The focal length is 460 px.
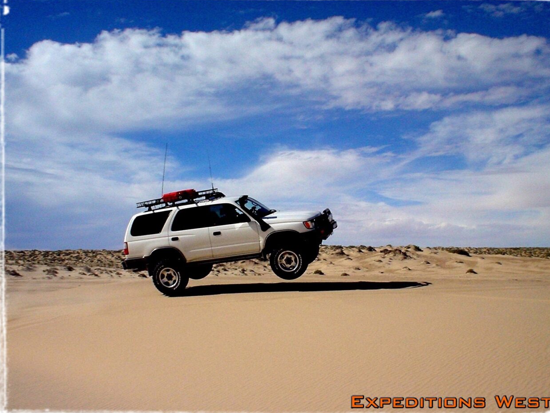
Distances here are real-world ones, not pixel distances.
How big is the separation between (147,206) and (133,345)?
18.8 feet

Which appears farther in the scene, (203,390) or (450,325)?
(450,325)

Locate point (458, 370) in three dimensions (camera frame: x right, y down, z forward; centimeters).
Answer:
(239, 214, 600)

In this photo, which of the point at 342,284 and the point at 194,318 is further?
the point at 342,284

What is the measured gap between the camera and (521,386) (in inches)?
218

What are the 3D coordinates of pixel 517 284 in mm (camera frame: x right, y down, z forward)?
(7064, 2287, 13436)

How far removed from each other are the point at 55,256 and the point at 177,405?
26579mm

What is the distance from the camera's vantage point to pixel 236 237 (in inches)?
492

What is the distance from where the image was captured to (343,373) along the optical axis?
6.10 m

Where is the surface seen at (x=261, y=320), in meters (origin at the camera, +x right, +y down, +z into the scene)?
(-0.26, 2.24, 9.12)

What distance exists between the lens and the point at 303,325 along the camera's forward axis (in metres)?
8.53

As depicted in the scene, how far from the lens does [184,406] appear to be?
5.36 meters

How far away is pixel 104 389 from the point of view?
19.8 ft

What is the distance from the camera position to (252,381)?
19.7ft

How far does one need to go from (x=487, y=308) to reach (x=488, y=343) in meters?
2.73

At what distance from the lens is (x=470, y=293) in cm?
1167

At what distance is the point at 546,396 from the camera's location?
209 inches

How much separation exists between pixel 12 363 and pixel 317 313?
5411 mm

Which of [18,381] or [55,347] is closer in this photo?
[18,381]

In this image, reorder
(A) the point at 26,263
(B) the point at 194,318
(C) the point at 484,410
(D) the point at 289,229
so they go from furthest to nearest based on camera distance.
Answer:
(A) the point at 26,263, (D) the point at 289,229, (B) the point at 194,318, (C) the point at 484,410

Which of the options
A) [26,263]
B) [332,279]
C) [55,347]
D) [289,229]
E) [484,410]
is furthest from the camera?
[26,263]

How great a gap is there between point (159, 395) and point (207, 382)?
63 cm

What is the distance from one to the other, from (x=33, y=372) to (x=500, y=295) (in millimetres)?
10104
